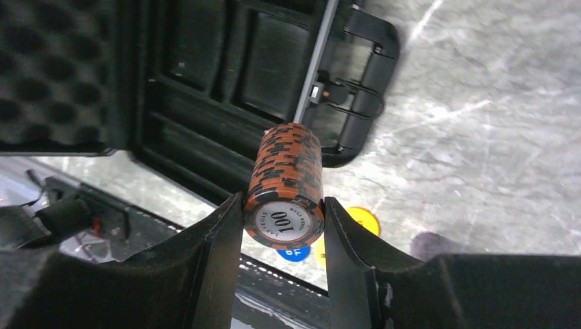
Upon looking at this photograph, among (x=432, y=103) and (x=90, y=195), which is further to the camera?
(x=90, y=195)

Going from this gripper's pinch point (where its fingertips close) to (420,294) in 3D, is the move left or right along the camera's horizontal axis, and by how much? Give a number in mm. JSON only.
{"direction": "right", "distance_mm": 21}

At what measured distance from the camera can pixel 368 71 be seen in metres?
0.257

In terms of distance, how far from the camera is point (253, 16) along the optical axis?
28.7 cm

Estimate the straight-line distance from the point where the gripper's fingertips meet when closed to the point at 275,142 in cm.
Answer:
3.6

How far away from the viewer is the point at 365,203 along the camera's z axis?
320mm

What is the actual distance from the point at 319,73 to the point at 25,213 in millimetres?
478

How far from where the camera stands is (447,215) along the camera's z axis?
0.954 feet

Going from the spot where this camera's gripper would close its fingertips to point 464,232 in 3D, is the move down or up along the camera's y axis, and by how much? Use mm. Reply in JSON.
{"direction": "down", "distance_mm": 49}

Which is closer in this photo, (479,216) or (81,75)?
(479,216)

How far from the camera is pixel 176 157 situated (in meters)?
0.372

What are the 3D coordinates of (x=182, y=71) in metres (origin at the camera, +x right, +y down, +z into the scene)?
(-0.133, -0.108, 0.349)

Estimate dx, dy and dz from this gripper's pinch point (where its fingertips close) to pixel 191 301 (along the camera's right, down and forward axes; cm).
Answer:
(-1.7, 1.1, -8.5)

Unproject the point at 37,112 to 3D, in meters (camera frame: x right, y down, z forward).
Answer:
(-0.281, -0.055, 0.319)

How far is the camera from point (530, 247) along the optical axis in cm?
27.1

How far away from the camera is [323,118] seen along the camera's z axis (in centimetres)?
30.8

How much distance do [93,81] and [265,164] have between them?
11.50 inches

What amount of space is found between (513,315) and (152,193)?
48.6cm

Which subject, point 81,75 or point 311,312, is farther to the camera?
point 311,312

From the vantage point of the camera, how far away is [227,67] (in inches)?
12.66

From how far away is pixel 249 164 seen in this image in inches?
13.48

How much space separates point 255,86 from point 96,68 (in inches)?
7.10

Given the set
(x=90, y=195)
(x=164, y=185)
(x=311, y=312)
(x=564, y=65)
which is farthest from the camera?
(x=90, y=195)

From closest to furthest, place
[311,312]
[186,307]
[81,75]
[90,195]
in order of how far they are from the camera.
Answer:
[186,307] → [81,75] → [311,312] → [90,195]

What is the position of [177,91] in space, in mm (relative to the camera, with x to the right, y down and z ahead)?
(-141, -85, 354)

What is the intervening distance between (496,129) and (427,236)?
12.3 centimetres

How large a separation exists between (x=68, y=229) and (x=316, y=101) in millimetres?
471
